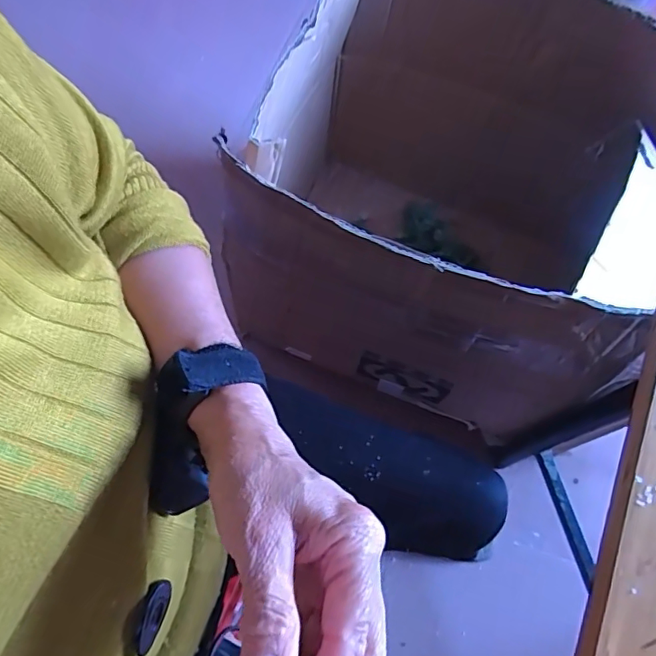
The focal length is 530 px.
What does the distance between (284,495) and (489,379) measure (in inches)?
23.04

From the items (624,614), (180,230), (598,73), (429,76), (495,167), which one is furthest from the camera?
(495,167)

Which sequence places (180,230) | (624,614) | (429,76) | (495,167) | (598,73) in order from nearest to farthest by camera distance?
1. (624,614)
2. (180,230)
3. (598,73)
4. (429,76)
5. (495,167)

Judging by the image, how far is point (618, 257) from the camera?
77.3 centimetres

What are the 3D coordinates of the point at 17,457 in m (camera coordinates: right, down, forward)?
(-0.125, 0.052, 0.209)

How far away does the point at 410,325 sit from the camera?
673mm

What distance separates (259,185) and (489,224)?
0.752m

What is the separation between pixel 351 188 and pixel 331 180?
0.054m

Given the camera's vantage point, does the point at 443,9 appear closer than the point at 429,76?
Yes

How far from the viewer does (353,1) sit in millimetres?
846

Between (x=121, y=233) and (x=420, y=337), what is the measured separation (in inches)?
18.13

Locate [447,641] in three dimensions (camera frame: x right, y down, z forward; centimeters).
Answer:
(19.7, 52.0, 87.2)

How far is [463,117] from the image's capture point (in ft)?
3.379

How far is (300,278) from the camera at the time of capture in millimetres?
690

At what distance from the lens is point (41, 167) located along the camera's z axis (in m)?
0.209

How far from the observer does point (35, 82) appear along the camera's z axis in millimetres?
245

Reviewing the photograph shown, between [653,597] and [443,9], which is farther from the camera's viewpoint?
[443,9]

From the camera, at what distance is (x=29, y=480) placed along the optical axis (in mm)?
214

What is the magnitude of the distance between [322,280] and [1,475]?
19.54 inches

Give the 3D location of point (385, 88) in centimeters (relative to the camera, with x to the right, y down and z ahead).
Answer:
(10.8, -45.7, 102.4)

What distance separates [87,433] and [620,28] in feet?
2.922

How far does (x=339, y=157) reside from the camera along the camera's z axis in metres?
1.245

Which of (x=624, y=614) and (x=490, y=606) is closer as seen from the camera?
(x=624, y=614)
